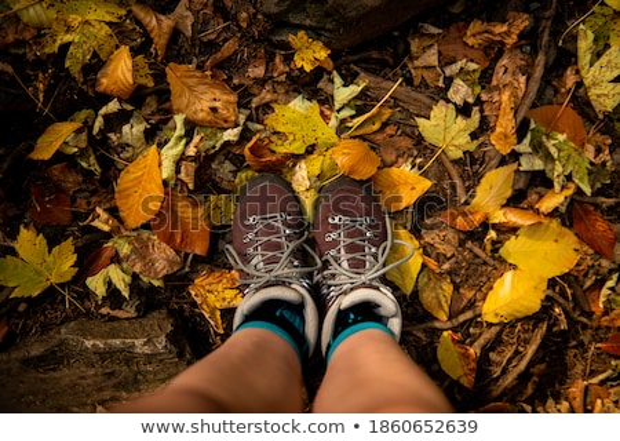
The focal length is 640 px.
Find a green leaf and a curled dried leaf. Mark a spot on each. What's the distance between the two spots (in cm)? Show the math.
Green leaf: at (299, 130), depth ≈ 85.3 cm
Curled dried leaf: at (201, 97), depth ≈ 84.2 cm
Offset across the image ≈ 13.5 cm
Depth offset = 85.3 - 84.2 = 1.1 cm
Distance = √(offset across the image² + depth offset²) = √(13.5² + 1.1²) = 13.5 cm
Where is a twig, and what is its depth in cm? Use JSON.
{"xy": [520, 364], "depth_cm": 87.2}
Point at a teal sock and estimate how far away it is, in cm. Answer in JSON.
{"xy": [281, 324], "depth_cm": 78.9}
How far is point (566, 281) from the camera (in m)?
0.870
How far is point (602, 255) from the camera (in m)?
0.865
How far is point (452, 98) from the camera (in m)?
0.863
